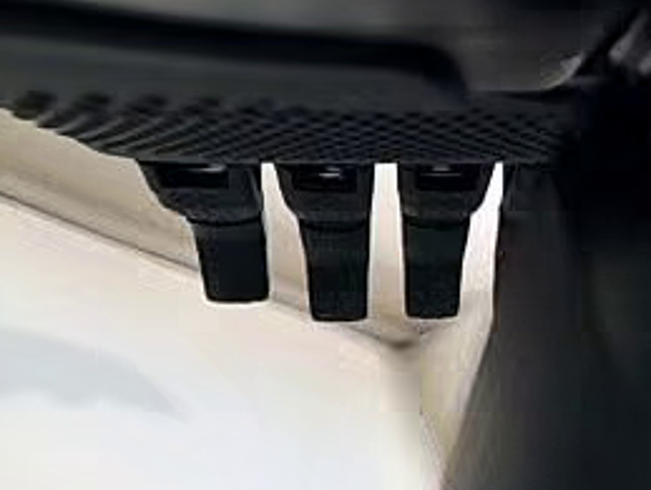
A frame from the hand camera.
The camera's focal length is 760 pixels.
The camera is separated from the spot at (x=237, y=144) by 8.5 cm.
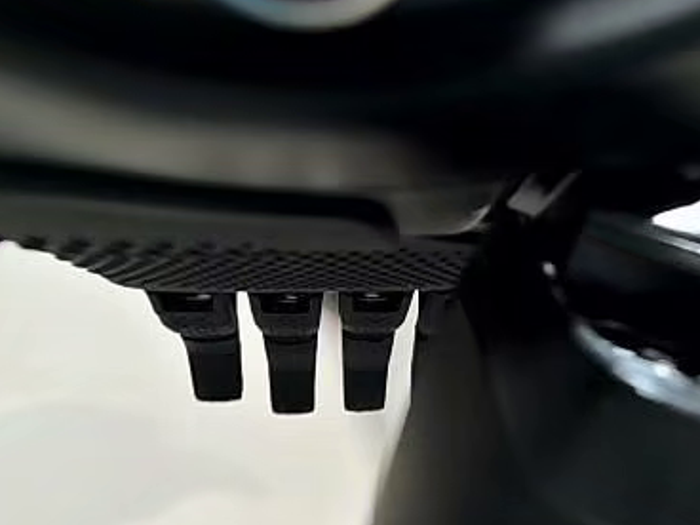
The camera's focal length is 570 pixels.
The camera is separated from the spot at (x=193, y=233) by 7.0 cm.
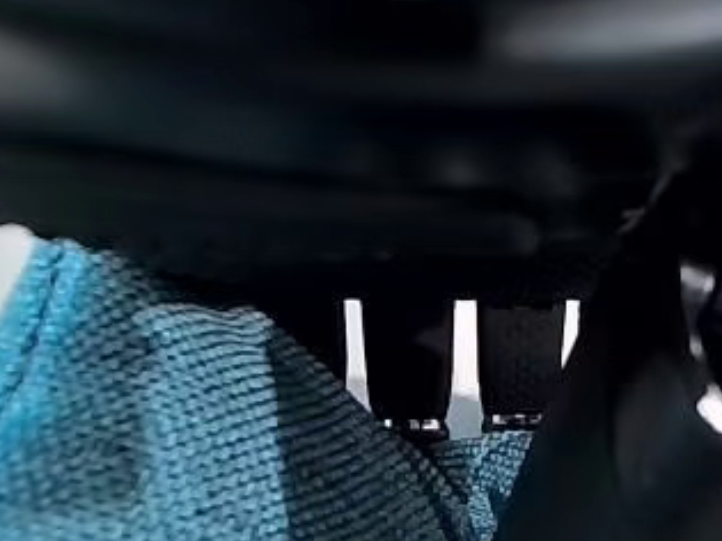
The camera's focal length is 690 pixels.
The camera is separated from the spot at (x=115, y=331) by 8.3 cm.
